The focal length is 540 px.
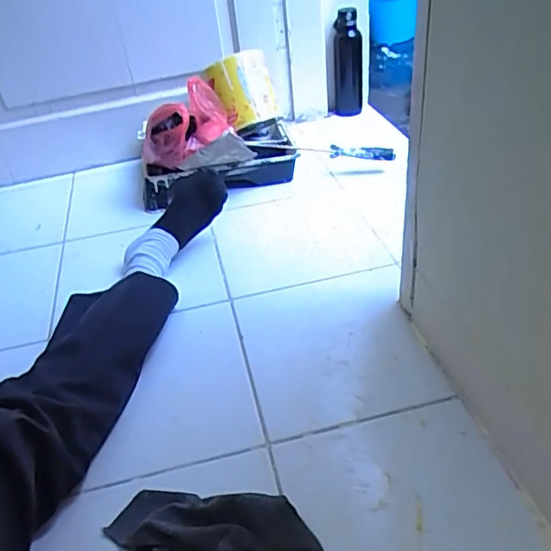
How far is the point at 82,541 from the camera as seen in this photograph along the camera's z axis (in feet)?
1.973

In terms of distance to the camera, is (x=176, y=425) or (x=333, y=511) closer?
(x=333, y=511)

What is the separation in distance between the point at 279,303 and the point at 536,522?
0.476m

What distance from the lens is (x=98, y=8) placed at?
3.902 feet

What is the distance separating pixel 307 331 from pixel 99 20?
868 mm

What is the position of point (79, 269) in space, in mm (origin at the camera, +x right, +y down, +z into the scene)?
(-382, -12, 1062)

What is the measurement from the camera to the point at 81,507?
24.95 inches

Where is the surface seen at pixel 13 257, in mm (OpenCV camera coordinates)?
(-518, -35, 1073)

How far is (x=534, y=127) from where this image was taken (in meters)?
0.443

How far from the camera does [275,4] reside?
4.509 feet

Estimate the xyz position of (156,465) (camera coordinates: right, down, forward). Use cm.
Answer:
(-14.8, 23.7, 68.0)

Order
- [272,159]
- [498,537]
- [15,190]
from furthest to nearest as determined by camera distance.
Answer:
[15,190], [272,159], [498,537]

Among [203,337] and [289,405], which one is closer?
[289,405]

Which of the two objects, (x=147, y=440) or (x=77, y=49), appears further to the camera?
(x=77, y=49)

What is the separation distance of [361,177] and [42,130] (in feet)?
2.487

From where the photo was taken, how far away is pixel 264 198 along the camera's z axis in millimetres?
1237

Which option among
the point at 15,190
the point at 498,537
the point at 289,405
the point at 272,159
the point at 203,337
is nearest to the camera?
the point at 498,537

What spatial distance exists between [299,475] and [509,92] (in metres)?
0.471

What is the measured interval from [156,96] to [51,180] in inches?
12.91

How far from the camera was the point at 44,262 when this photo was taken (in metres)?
1.082

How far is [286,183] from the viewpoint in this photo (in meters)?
1.218

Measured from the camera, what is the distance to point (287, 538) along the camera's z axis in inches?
21.90

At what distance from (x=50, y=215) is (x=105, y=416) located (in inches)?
30.79
